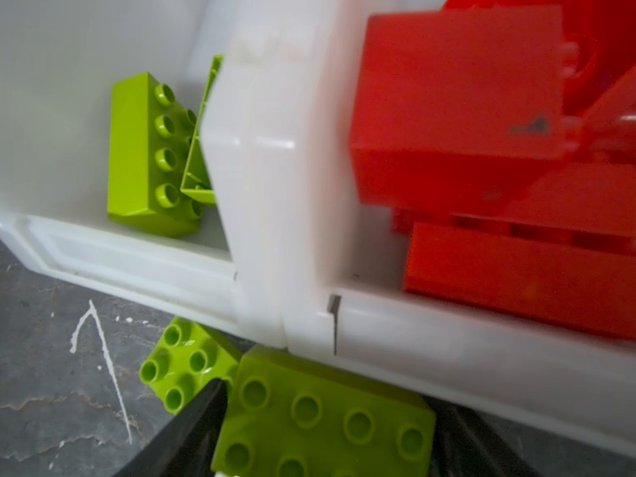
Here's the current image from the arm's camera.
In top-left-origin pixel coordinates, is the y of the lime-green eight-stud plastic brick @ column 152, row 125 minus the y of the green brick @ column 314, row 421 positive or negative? negative
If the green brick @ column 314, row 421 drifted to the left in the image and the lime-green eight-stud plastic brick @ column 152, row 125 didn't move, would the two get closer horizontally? yes
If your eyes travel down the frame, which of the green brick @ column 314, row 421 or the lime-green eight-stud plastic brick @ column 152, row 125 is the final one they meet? the green brick
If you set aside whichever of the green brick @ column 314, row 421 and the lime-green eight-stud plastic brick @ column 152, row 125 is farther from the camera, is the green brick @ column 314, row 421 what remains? yes
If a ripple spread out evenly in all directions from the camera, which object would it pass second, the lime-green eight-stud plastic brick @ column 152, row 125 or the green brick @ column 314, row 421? the lime-green eight-stud plastic brick
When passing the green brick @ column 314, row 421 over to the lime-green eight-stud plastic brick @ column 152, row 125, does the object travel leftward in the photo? yes
